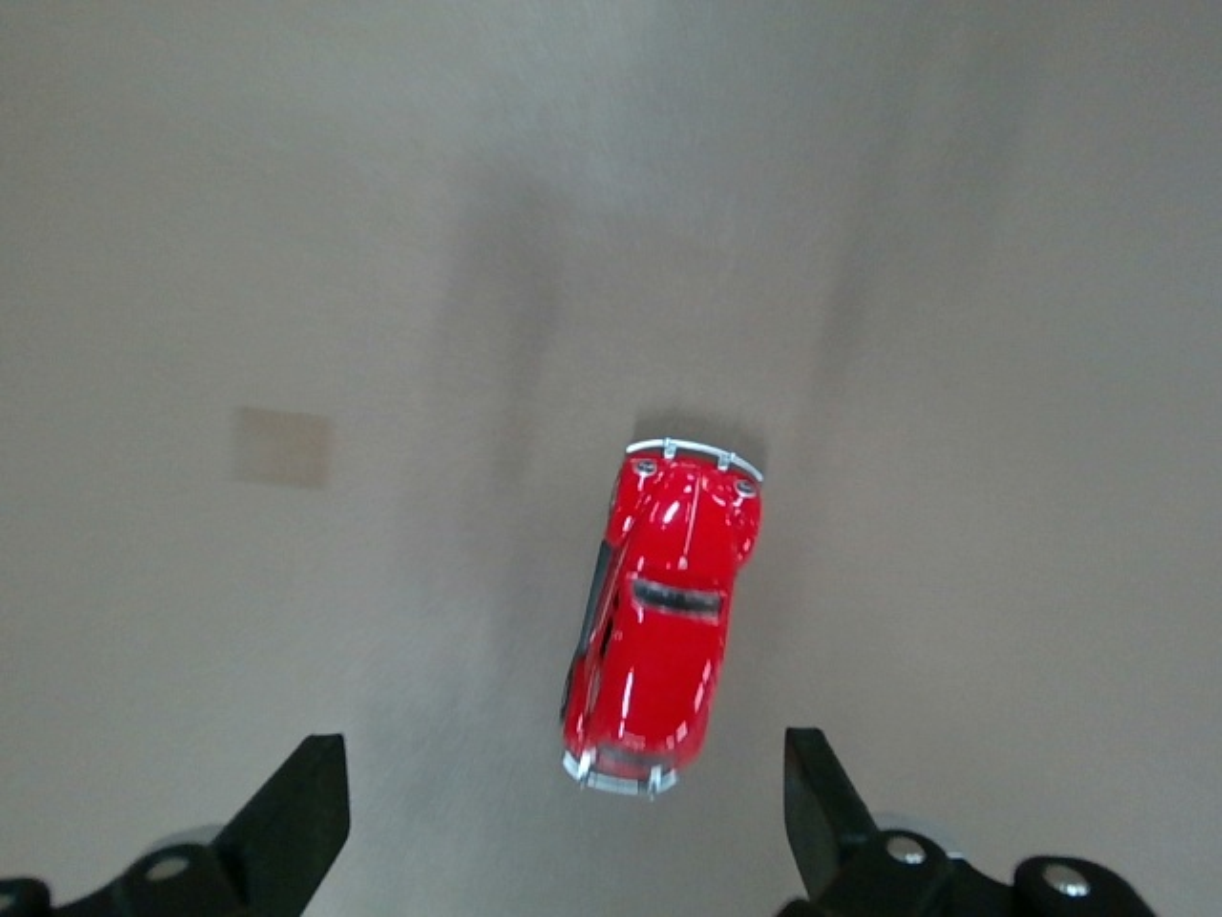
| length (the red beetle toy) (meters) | 0.12 |
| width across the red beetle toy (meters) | 0.04 |
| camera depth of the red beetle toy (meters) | 0.21 |
